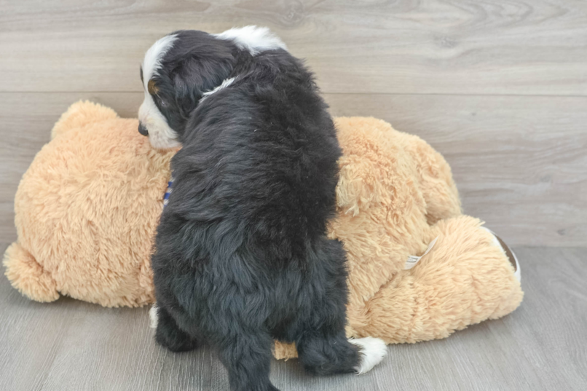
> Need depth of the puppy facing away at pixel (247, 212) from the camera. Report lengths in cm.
56 centimeters or so.
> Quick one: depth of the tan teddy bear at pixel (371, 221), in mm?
The tan teddy bear at pixel (371, 221) sits about 658 millimeters away.
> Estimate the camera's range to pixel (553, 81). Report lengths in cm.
Approximately 77 centimeters.
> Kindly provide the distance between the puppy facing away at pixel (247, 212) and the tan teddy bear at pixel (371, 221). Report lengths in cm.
Around 15 centimeters, point to point.
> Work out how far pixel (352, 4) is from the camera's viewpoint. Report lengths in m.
0.74 meters.
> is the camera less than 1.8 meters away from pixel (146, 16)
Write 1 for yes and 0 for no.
1
